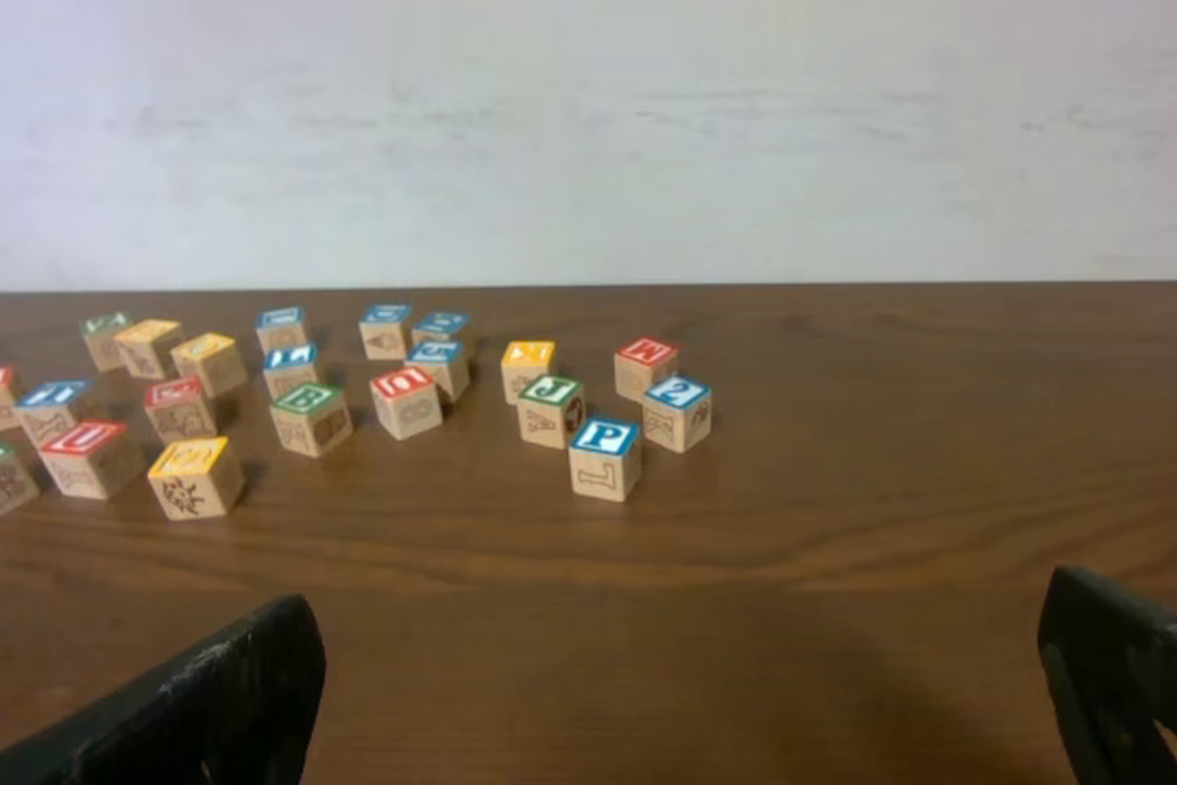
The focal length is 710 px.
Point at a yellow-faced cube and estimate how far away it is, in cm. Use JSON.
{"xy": [195, 476], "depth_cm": 35.3}
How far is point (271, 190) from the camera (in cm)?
58.4
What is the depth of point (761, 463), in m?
0.401
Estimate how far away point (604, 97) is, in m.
0.544
